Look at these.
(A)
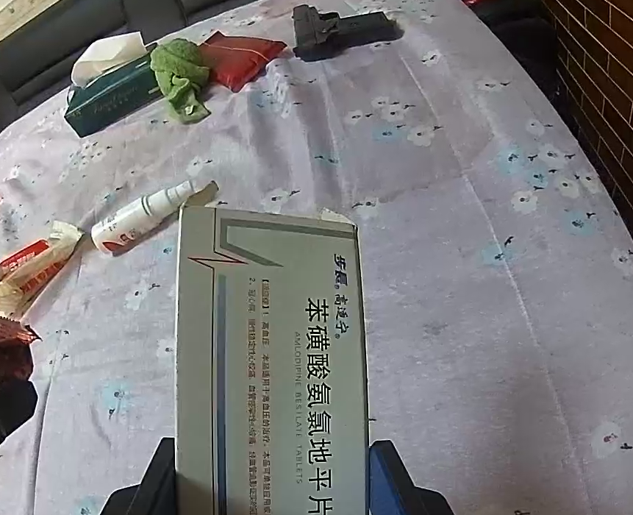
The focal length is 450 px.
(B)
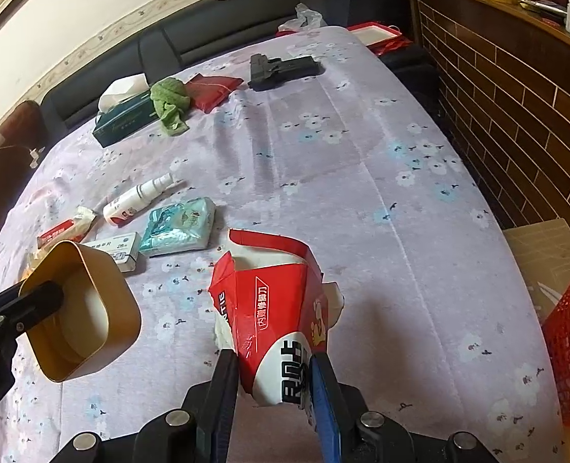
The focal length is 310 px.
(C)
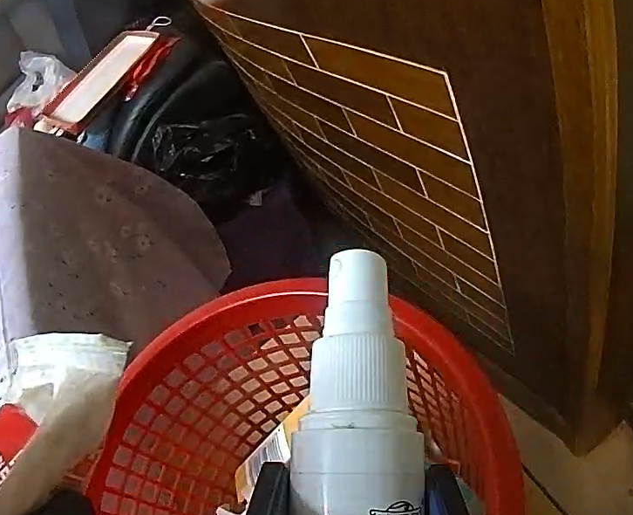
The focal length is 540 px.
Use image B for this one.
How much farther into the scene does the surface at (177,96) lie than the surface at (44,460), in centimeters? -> 28.4 centimetres.
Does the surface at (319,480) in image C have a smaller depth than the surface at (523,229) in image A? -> Yes.
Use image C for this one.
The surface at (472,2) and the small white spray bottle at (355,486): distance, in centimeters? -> 29.5 centimetres.
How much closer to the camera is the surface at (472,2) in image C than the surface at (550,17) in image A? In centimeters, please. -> 58.8 centimetres.
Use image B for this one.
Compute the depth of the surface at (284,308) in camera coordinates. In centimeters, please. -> 11.1 centimetres.
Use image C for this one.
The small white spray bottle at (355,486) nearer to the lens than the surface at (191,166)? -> Yes.
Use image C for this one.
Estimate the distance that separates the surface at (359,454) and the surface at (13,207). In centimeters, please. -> 55.8 centimetres.
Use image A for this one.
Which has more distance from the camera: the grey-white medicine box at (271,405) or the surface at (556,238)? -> The surface at (556,238).
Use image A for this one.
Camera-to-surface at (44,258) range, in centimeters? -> 35.5 centimetres.
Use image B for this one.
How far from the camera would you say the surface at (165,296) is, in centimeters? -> 25.6 centimetres.
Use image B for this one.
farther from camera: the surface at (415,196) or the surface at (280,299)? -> The surface at (415,196).
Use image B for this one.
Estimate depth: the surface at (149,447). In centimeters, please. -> 5.4 centimetres.
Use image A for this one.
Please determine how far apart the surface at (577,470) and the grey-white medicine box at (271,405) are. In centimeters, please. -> 16.2 centimetres.
